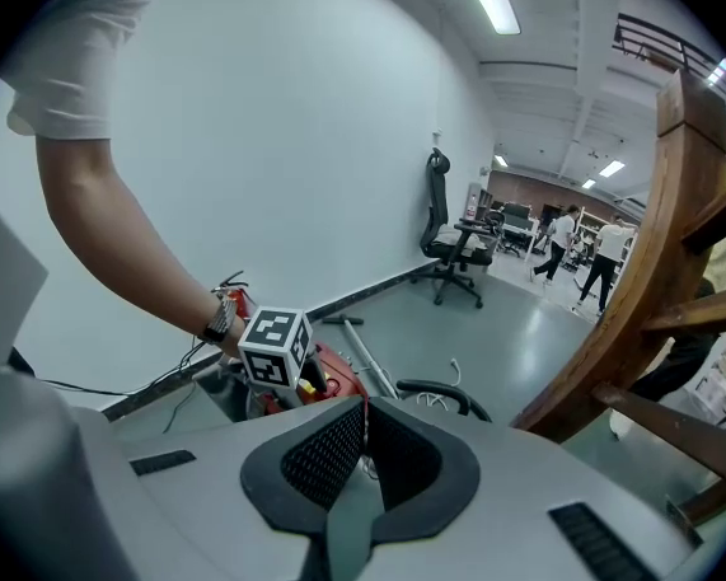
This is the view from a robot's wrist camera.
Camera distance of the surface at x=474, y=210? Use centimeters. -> Depth: 154.8cm.
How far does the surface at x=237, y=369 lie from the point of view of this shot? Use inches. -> Looks like 10.2in.
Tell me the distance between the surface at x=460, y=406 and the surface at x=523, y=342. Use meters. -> It's about 1.014m.
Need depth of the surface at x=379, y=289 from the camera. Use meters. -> The depth is 1.564m.
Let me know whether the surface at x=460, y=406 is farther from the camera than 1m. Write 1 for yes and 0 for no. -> 0
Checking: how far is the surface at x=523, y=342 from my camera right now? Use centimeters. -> Approximately 113.2cm.
